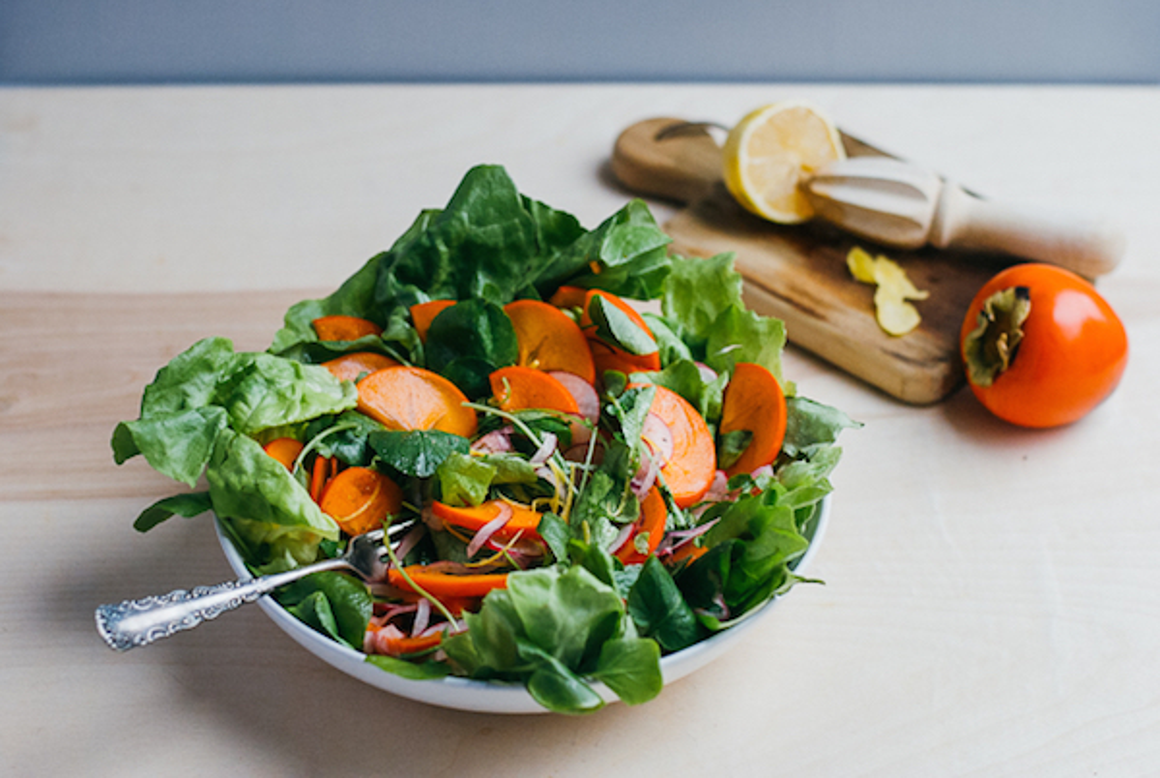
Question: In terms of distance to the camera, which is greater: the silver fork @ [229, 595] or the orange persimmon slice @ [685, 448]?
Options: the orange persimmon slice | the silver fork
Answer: the orange persimmon slice

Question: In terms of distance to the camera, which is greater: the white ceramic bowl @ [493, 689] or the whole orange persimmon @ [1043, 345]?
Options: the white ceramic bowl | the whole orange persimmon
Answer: the whole orange persimmon

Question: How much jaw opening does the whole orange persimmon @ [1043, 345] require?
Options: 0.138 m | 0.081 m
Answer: 0.081 m

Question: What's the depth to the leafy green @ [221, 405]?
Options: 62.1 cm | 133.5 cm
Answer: 62.1 cm

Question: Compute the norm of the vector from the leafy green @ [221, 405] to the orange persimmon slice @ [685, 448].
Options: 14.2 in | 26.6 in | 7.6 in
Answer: 7.6 in

